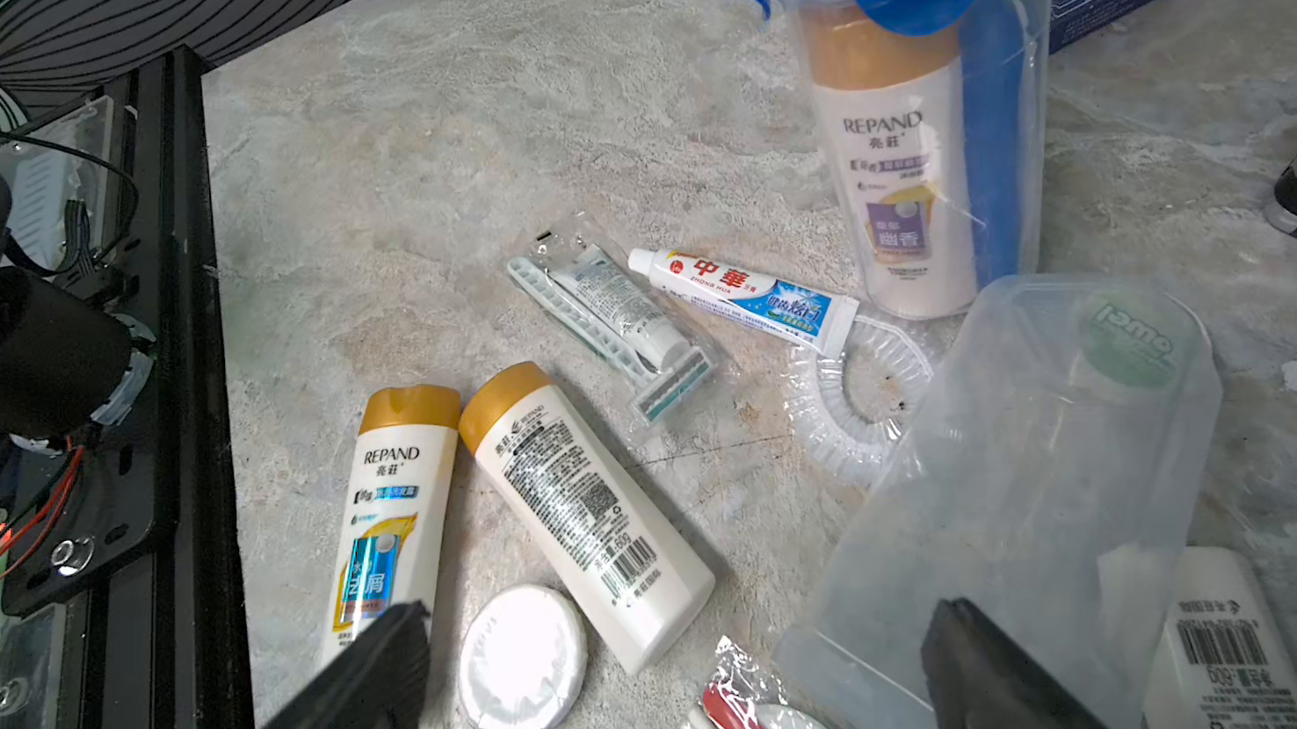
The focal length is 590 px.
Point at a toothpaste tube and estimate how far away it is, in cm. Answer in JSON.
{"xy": [757, 299], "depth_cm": 26.0}
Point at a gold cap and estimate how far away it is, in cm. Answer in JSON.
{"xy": [523, 377], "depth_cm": 26.1}
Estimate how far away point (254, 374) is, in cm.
31.1
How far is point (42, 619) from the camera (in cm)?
25.9
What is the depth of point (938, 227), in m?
0.21
